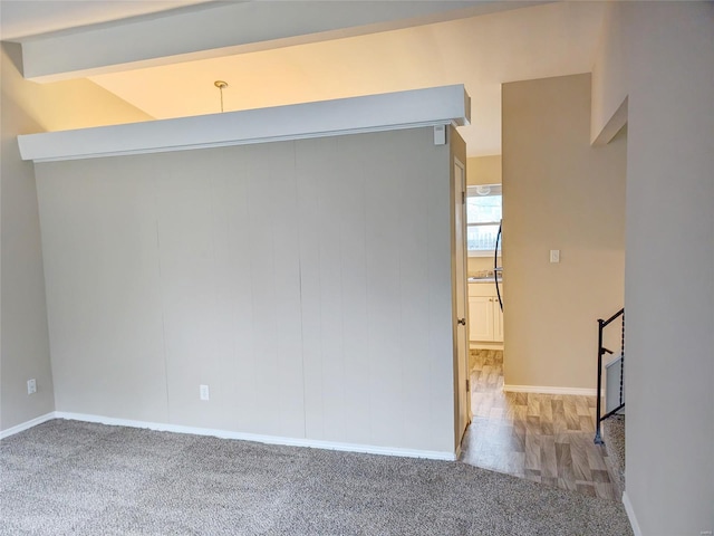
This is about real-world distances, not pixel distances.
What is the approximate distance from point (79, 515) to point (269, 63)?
350 centimetres

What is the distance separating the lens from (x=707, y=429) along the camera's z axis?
1.44 m

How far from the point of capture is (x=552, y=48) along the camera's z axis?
145 inches

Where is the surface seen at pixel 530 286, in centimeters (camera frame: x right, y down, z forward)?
(156, 17, 446)

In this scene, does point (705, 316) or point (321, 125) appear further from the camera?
point (321, 125)

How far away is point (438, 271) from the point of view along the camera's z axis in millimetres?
3092

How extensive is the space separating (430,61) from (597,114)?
4.42ft

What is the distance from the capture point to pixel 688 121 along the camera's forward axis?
157cm

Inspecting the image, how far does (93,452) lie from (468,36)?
3.93 meters

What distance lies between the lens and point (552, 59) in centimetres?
387

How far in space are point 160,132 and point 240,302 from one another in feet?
4.36

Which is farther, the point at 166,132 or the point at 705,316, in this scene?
the point at 166,132

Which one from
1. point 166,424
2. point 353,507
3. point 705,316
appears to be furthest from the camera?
point 166,424

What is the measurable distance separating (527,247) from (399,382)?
1.97 meters

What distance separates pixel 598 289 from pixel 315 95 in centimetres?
311

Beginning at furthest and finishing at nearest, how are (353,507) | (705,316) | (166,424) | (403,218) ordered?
(166,424) → (403,218) → (353,507) → (705,316)

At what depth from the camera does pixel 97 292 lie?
394 centimetres

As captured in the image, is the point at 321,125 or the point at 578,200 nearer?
the point at 321,125

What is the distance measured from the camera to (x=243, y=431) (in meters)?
3.60

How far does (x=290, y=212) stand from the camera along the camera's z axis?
3.37 m

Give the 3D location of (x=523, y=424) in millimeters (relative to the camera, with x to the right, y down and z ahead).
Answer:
(1267, 1191, 3775)

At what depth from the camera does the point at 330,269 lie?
331 cm

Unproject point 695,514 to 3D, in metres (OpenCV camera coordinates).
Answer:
(1.06, 0.77, 1.56)
